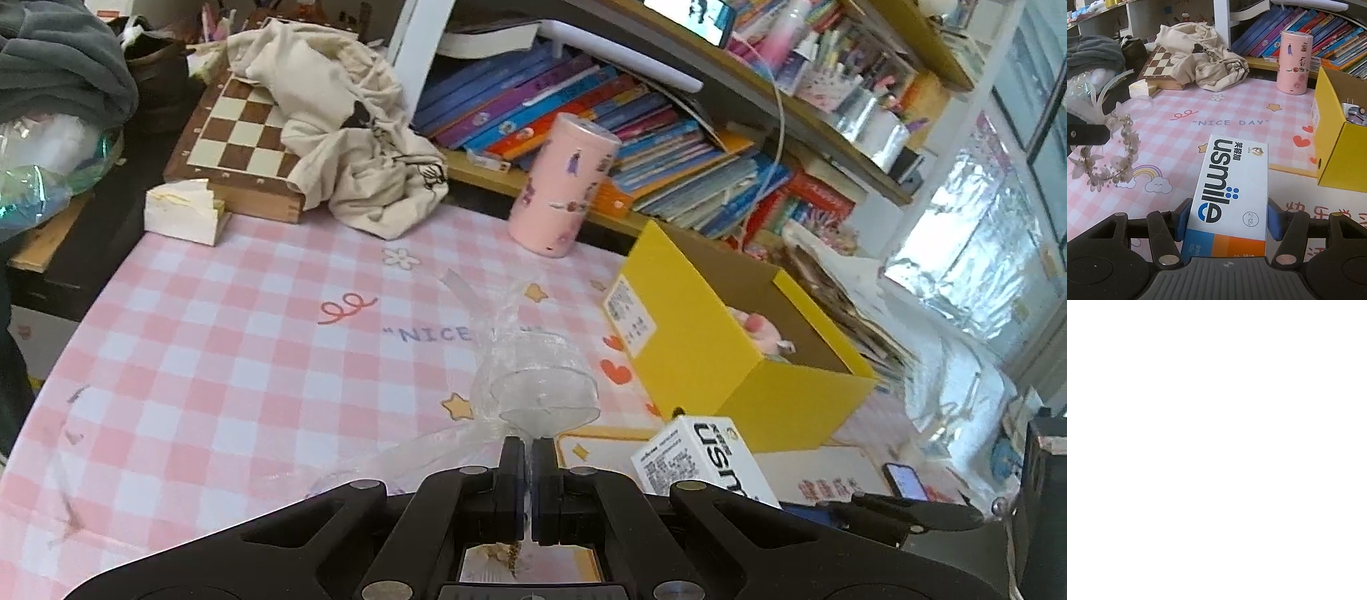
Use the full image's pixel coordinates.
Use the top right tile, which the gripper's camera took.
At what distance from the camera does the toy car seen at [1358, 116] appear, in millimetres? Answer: 307 millimetres, roughly.
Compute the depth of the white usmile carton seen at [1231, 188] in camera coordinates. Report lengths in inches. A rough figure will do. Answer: The depth is 5 inches.
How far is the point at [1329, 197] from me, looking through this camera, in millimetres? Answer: Close to 256 millimetres.
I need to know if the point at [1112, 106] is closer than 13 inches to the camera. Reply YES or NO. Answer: NO
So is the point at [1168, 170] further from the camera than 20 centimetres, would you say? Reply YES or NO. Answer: YES
